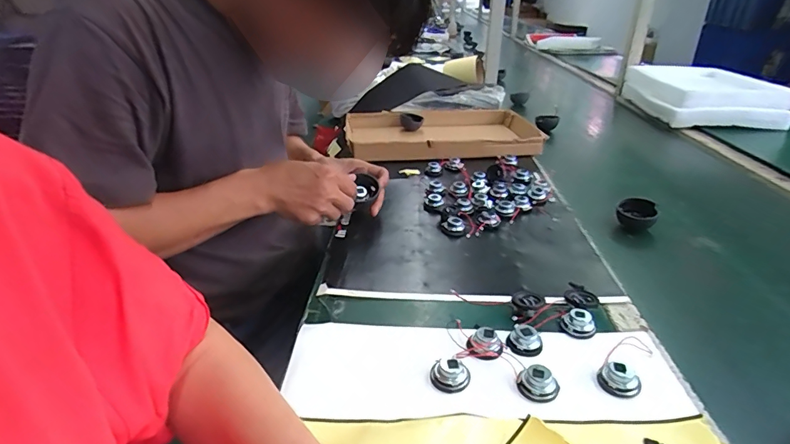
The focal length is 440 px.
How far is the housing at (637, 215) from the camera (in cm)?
70.0
